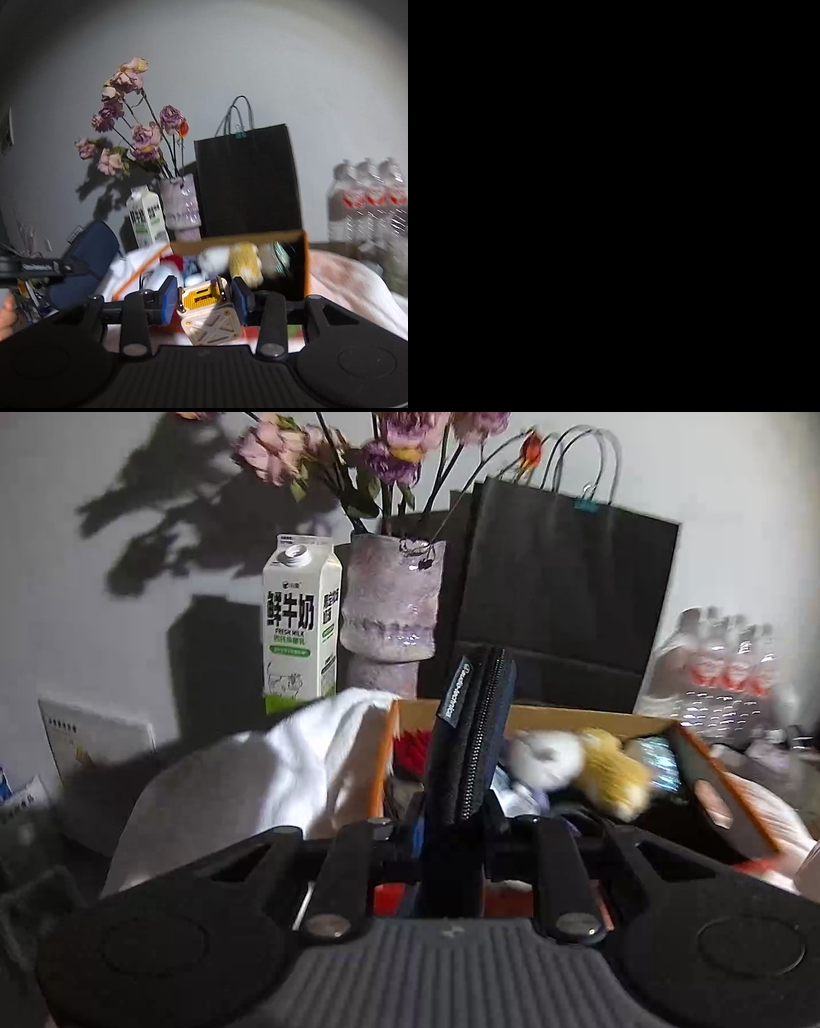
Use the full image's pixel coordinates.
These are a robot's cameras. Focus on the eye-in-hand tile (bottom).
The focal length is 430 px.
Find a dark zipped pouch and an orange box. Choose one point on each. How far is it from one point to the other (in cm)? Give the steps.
Dark zipped pouch: at (467, 735), depth: about 12.8 cm
Orange box: at (723, 798), depth: about 34.6 cm
Offset in the image plane: about 26.8 cm
Depth offset = 34.6 - 12.8 = 21.8 cm
Distance = sqrt(offset in the image plane^2 + depth offset^2) = sqrt(26.8^2 + 21.8^2) = 34.5 cm
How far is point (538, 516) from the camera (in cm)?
45.8
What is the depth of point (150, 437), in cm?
47.9
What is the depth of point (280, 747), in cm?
32.9
